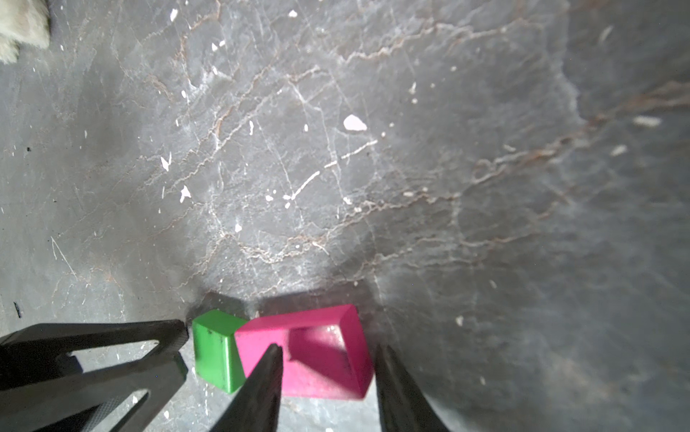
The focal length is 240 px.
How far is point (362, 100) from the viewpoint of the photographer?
88 mm

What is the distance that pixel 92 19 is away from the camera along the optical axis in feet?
0.553

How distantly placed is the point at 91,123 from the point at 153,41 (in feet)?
0.328

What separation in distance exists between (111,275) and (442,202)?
0.260 m

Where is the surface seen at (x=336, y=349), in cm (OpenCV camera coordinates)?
(0.1, 4.4, 8.6)

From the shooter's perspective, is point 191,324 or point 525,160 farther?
point 191,324

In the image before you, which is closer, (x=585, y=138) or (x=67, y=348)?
(x=585, y=138)

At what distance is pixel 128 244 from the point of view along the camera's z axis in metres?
0.183

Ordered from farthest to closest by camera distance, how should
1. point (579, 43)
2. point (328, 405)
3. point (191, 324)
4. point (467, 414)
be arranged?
point (191, 324) > point (328, 405) > point (467, 414) > point (579, 43)

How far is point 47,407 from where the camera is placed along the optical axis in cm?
8.9

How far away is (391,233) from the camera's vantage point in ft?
0.292

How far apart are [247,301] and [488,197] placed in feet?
0.389

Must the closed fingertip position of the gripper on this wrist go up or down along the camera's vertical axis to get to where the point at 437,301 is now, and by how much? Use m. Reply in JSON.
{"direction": "up", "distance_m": 0.023}

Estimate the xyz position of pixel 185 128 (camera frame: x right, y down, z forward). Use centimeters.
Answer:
(-8.2, -4.6, 13.6)

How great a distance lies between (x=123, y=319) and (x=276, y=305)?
17.5 cm

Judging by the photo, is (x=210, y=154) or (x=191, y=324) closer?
(x=210, y=154)

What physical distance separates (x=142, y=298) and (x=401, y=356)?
19.3 centimetres

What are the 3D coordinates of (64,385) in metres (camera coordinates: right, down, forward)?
(-0.105, 0.062, 0.095)

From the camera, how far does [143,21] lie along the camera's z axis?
0.466ft

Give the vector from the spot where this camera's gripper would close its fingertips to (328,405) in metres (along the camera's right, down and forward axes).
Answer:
(-0.002, 0.031, 0.017)

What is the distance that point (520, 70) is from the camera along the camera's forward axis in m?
0.067

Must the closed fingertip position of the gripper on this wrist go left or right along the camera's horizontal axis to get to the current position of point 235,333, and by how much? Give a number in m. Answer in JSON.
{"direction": "left", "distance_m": 0.044}

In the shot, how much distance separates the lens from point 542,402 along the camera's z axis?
74mm

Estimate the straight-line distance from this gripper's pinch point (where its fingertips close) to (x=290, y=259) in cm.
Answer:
4.1

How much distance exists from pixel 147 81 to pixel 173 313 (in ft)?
0.460

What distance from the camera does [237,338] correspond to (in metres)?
0.108

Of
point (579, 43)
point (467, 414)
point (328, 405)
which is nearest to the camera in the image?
point (579, 43)
